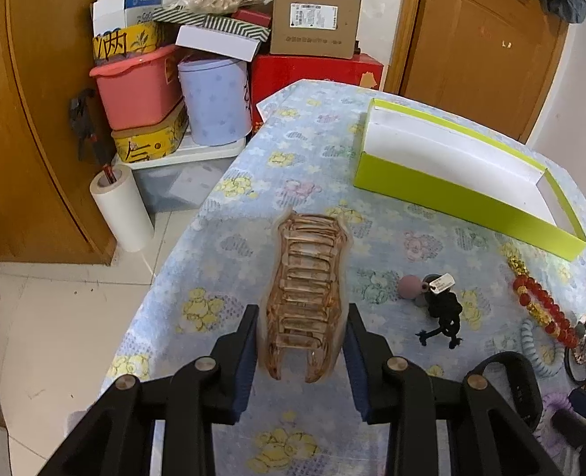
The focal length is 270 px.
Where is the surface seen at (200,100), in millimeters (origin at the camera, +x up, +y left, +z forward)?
(368, 250, 636)

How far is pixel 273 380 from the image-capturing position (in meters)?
0.123

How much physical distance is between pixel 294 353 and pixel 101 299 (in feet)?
2.577

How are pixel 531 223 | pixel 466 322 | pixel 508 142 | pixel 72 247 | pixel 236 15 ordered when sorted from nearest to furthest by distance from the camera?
pixel 466 322 < pixel 531 223 < pixel 508 142 < pixel 236 15 < pixel 72 247

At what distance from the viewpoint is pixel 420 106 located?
387 mm

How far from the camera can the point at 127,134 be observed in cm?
62.8

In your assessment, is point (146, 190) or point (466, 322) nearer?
point (466, 322)

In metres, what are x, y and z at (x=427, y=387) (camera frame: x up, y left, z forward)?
(-0.041, -0.037, 0.060)

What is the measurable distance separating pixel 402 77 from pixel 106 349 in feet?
4.304

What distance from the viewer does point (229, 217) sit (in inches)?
7.63

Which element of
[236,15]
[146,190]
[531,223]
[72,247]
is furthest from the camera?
[146,190]

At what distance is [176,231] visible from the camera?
842mm

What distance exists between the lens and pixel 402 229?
0.640ft

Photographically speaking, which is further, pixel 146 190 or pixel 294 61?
pixel 146 190

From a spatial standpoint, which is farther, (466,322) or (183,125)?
(183,125)

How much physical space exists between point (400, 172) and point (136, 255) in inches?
32.46

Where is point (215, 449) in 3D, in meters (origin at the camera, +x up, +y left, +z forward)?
(-0.099, 0.037, 0.097)

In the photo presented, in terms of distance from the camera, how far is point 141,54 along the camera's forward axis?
0.504 m

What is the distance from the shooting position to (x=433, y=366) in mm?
128

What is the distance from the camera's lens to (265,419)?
0.360 feet

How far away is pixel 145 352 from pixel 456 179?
1.007 ft

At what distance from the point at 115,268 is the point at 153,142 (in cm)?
40.8

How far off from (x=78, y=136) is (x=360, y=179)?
0.702 metres
